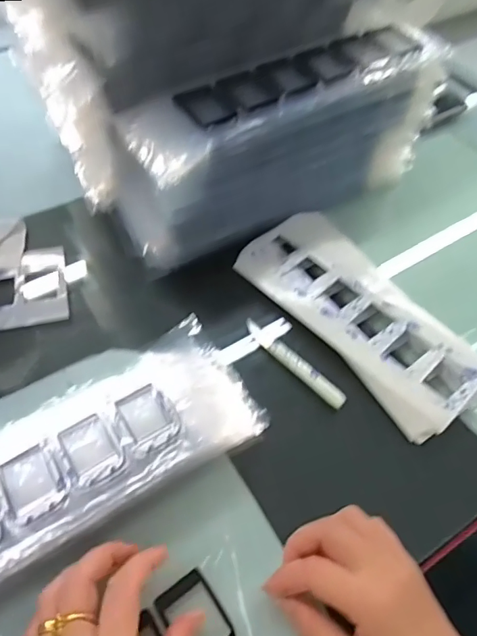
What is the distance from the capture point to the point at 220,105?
1.253ft

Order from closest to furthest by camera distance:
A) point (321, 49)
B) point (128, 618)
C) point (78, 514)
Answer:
1. point (128, 618)
2. point (78, 514)
3. point (321, 49)

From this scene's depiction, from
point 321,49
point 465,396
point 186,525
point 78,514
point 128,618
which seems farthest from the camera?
point 321,49

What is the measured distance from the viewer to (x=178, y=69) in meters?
0.42

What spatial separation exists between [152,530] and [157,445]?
2.66 inches

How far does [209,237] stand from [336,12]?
252 millimetres

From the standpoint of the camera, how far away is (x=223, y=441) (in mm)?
329

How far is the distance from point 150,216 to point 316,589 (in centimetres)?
30.7

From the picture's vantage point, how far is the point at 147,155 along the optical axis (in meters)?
0.38

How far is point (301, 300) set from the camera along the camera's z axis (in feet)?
1.40

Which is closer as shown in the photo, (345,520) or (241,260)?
(345,520)

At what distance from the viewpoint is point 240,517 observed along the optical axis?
1.128 feet

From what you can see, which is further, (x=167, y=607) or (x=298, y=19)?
(x=298, y=19)

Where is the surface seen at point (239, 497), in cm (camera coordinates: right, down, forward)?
(0.1, 13.3, 35.2)

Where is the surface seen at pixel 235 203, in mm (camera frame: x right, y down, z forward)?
(-3, -110, 457)

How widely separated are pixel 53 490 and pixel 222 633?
140 millimetres

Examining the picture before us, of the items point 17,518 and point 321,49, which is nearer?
point 17,518

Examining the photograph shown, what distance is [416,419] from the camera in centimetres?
37.5

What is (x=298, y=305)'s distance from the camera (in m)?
0.42

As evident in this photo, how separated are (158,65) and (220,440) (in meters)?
0.31

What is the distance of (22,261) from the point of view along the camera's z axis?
1.507ft

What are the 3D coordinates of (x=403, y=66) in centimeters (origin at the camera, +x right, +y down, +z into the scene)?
(14.9, -22.7, 42.9)

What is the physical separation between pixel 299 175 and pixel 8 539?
0.39 metres
